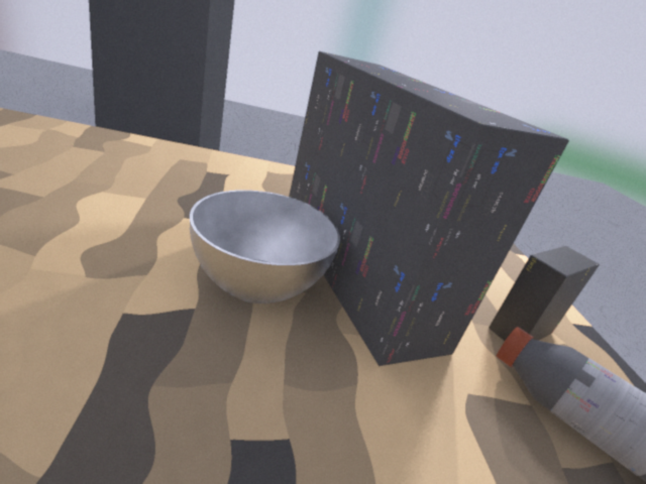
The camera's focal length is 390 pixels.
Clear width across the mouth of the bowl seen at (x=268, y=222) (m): 0.119 m
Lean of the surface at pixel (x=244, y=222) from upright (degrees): 25°
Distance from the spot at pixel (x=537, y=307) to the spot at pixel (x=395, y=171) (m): 0.177 m
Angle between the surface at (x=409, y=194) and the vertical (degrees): 0°
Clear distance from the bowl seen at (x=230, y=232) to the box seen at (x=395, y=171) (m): 0.006 m
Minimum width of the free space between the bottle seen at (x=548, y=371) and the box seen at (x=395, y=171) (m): 0.028 m
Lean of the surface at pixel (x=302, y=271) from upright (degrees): 5°
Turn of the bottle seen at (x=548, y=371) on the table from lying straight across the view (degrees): 47°
